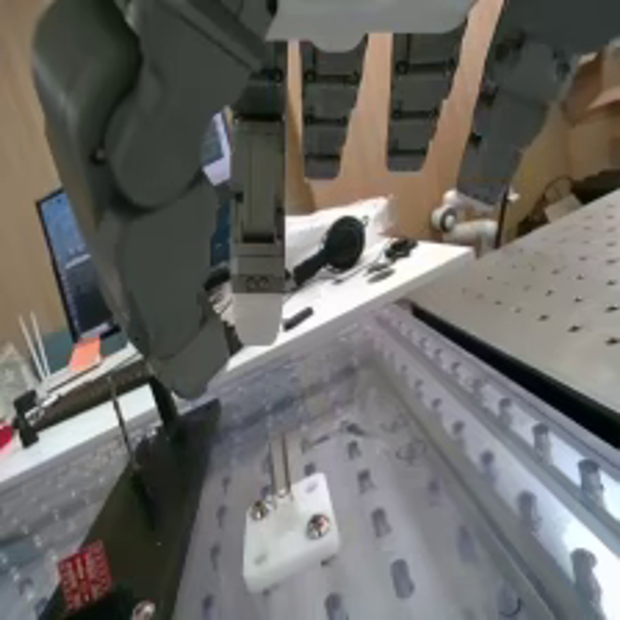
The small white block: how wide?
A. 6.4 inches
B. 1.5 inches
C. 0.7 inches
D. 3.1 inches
B
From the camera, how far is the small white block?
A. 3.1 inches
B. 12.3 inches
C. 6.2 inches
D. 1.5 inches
C
